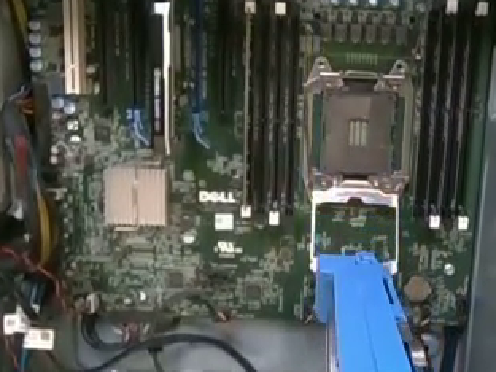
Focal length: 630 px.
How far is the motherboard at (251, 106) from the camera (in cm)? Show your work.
True span ≈ 31.2 cm
Edges: (48, 106), (485, 106)
Span in pixels = 485 - 48 = 437 px
Distance from the camera = focal length × true span / span in pixels = 630 × 31.2 / 437 = 45.0 cm
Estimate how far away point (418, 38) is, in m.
0.44
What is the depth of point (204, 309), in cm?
48.6
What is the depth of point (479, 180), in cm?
46.7
